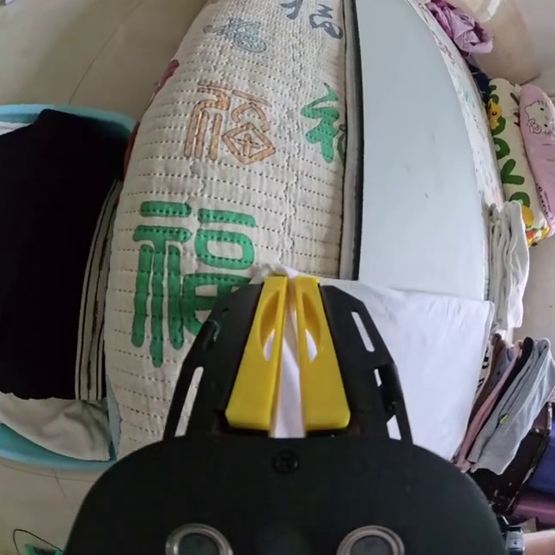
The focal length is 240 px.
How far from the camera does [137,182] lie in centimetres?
13.0

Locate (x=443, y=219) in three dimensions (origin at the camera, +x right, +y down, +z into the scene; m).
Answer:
(0.209, -0.073, 0.255)

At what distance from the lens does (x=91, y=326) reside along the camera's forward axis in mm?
237

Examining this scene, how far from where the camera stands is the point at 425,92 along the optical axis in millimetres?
272

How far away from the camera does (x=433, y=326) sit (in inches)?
9.09

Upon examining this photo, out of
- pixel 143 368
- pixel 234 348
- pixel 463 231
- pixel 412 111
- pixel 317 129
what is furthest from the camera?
pixel 463 231

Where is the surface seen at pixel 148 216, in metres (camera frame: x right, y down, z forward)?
(-0.075, -0.034, 0.125)

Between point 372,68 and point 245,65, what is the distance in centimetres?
15.6

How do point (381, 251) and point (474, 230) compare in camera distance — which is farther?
point (474, 230)

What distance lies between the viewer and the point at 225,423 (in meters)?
0.064

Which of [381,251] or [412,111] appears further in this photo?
[412,111]

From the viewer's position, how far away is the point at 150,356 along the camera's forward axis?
0.120m

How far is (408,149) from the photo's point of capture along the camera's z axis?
21.9 cm

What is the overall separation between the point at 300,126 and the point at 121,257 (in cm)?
15.7

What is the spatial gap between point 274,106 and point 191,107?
6.3cm

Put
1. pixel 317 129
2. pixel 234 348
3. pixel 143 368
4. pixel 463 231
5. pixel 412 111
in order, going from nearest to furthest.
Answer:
1. pixel 234 348
2. pixel 143 368
3. pixel 317 129
4. pixel 412 111
5. pixel 463 231

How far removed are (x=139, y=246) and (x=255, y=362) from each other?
0.097 metres

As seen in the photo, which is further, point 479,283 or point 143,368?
point 479,283

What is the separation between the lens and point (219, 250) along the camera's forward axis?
0.135 metres

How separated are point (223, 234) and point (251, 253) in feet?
0.066

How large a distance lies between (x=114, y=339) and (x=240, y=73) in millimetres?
205

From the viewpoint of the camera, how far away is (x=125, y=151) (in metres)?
0.238

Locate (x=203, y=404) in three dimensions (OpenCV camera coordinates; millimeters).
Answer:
(-22, 37, 64)
